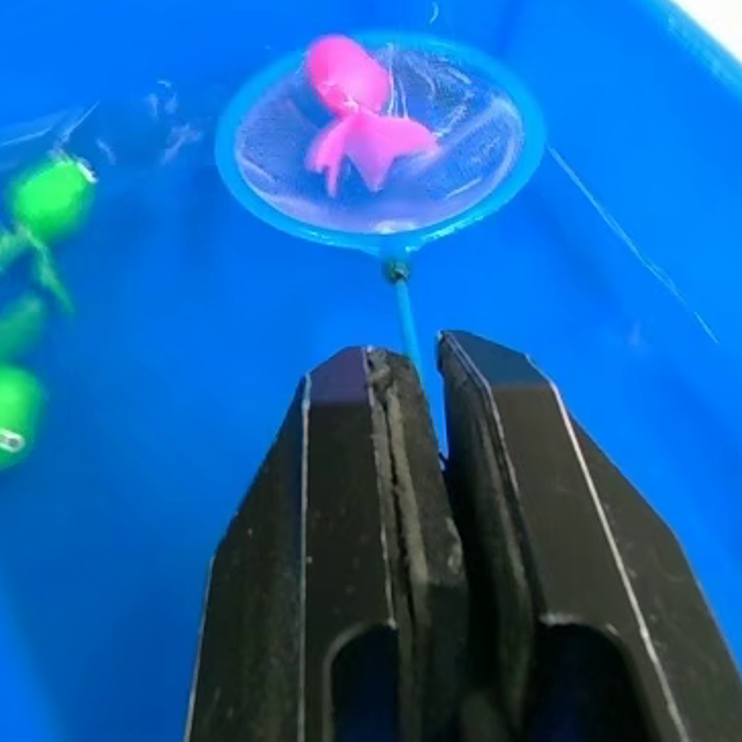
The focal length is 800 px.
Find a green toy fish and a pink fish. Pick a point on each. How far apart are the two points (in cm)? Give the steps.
Green toy fish: at (49, 198), depth ≈ 19.8 cm
Pink fish: at (353, 86), depth ≈ 17.9 cm
Offset in the image plane ≈ 7.9 cm
Depth offset = 19.8 - 17.9 = 1.9 cm
Straight-line distance = √(offset in the image plane² + depth offset²) = √(7.9² + 1.9²) = 8.1 cm
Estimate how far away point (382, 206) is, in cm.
16.9
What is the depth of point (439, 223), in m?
0.166
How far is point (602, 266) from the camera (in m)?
0.221
